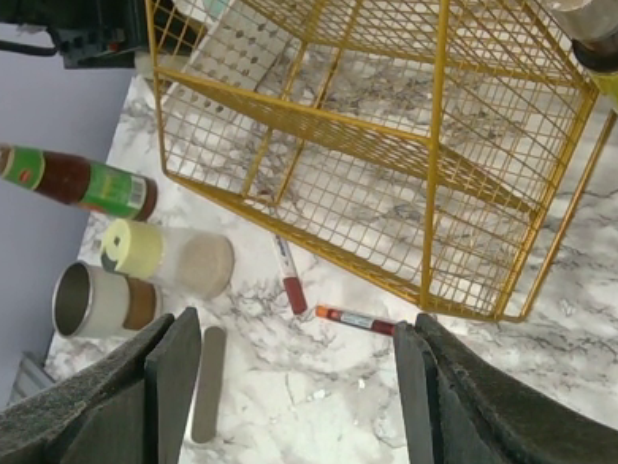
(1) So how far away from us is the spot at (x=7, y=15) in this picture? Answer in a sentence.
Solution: The camera is 44.7 centimeters from the spot at (x=7, y=15).
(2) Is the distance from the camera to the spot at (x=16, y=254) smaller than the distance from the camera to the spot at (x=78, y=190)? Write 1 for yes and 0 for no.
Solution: 0
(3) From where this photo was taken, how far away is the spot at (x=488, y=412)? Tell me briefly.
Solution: About 8.3 centimeters from the camera.
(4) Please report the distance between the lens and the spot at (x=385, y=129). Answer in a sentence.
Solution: It's roughly 28.9 centimeters from the lens.
